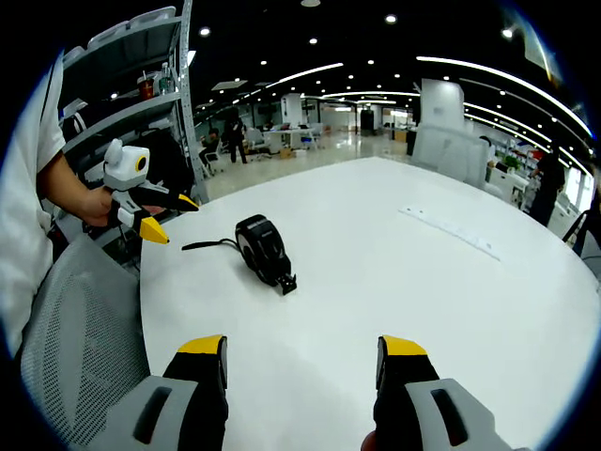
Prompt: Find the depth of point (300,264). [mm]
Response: Around 311 millimetres.

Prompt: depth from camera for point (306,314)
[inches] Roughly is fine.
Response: Around 9 inches.

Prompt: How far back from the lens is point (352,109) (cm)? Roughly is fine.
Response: Around 491 centimetres.

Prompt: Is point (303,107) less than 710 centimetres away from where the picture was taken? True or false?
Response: True.

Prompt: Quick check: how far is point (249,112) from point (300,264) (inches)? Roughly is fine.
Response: Around 252 inches.

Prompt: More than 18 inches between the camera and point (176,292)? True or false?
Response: False.

